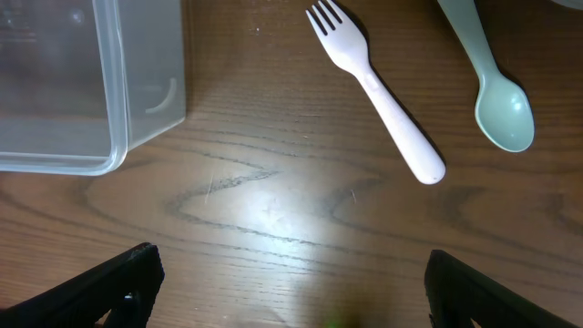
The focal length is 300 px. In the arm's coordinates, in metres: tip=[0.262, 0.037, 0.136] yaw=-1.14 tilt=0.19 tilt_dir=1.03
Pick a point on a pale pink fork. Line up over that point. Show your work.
Pale pink fork: at (378, 91)
Where the gripper would land: (309, 155)
Gap right in the picture ≈ 0.049 m
Gap up in the picture ≈ 0.051 m
Picture right, in the arm's axes = (cos(yaw), sin(yaw)) = (cos(-1.14), sin(-1.14)) = (0.418, -0.909)
Picture up, in the arm's axes = (-sin(yaw), cos(yaw)) = (0.909, 0.418)
Move = gap right × picture right + gap up × picture up = 0.049 × (0.418, -0.909) + 0.051 × (0.909, 0.418) = (0.067, -0.023) m
New position = tip + move = (0.262, 0.037) + (0.067, -0.023) = (0.329, 0.014) m
Distance to move = √(0.067² + (-0.023)²) = 0.071 m
Lined up before the move (within 0.02 m)? 0.071 ≥ 0.02, so no
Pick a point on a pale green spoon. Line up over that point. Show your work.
Pale green spoon: at (496, 95)
Where the gripper would land: (309, 155)
Gap right in the picture ≈ 0.126 m
Gap up in the picture ≈ 0.050 m
Picture right, in the arm's axes = (cos(yaw), sin(yaw)) = (cos(-1.14), sin(-1.14)) = (0.418, -0.909)
Picture up, in the arm's axes = (-sin(yaw), cos(yaw)) = (0.909, 0.418)
Move = gap right × picture right + gap up × picture up = 0.126 × (0.418, -0.909) + 0.050 × (0.909, 0.418) = (0.098, -0.094) m
New position = tip + move = (0.262, 0.037) + (0.098, -0.094) = (0.360, -0.057) m
Distance to move = √(0.098² + (-0.094)²) = 0.136 m
Lined up before the move (within 0.02 m)? 0.136 ≥ 0.02, so no
